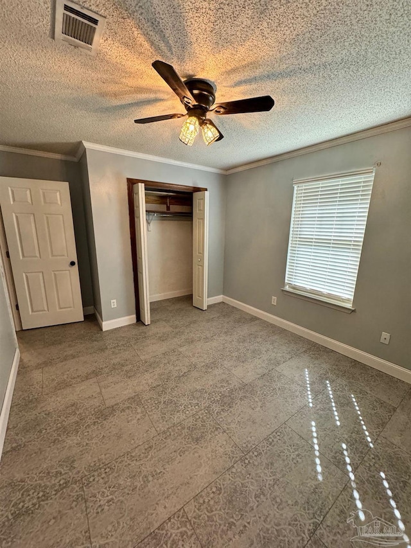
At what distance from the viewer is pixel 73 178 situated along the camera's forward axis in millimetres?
3223

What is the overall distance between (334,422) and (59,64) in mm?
3140

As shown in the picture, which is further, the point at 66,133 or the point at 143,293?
the point at 143,293

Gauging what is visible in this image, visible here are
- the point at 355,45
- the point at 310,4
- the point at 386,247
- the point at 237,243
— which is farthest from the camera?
the point at 237,243

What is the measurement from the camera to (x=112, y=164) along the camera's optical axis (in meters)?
2.78

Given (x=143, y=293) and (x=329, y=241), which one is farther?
(x=143, y=293)

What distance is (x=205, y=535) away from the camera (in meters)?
1.04

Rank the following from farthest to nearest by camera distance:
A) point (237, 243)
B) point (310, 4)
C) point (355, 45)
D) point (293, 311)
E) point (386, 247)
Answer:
point (237, 243) > point (293, 311) > point (386, 247) > point (355, 45) > point (310, 4)

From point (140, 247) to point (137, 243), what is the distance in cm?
13

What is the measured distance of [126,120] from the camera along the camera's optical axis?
201 cm

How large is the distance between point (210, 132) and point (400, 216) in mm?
1955

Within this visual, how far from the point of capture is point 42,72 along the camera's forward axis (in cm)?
136

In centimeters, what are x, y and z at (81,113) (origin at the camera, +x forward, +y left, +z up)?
(189, 111, 143)

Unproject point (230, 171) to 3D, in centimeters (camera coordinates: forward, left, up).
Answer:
(377, -45, 181)

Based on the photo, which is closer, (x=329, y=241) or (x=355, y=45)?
(x=355, y=45)

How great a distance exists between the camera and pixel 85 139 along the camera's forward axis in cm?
248

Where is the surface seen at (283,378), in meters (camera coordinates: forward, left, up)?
(2.16, -0.79, -1.07)

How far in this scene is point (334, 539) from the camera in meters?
1.04

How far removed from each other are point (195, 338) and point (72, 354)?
4.86ft

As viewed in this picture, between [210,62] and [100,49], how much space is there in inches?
24.6

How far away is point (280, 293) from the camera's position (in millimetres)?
3213

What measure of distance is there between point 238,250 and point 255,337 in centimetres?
159

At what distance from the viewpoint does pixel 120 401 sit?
6.03 ft
